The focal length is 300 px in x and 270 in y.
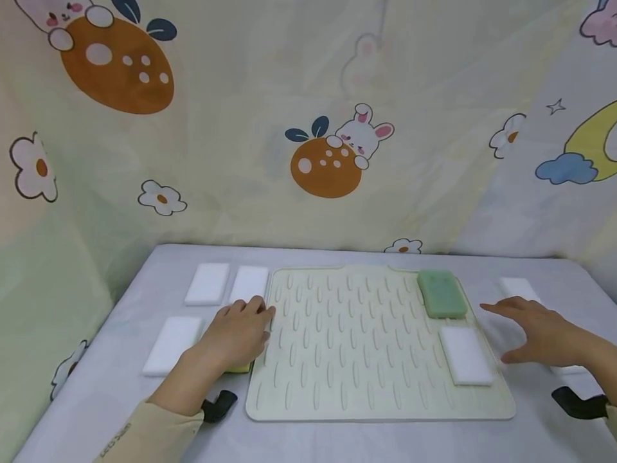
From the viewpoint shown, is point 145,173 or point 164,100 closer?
point 164,100

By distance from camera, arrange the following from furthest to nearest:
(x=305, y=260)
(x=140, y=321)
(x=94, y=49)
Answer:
(x=305, y=260), (x=140, y=321), (x=94, y=49)

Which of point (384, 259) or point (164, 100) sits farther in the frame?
point (384, 259)

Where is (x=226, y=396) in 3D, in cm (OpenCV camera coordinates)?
(-11.2, 25.5, 43.3)

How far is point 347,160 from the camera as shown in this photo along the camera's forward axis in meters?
0.532

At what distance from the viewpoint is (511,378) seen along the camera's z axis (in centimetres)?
45.1

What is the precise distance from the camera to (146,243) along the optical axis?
2.185 ft

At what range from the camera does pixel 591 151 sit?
475 millimetres

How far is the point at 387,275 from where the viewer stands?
0.632 m

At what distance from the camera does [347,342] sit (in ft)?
1.680

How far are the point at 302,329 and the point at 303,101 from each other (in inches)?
16.70

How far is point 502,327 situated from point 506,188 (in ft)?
0.999

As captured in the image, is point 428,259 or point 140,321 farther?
point 428,259

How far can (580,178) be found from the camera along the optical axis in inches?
20.30

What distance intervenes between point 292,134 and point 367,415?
0.502 m

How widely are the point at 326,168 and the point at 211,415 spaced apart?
1.475ft

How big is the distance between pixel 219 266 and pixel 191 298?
0.088 m

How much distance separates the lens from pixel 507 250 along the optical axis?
703mm

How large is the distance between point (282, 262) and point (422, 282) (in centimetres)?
29.9

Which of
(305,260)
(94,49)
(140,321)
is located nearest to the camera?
(94,49)

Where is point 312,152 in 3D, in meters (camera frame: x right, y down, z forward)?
(0.010, -0.159, 0.541)

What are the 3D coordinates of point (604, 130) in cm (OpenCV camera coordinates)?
(49.2, -18.7, 44.7)

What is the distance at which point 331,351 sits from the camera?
0.498 meters
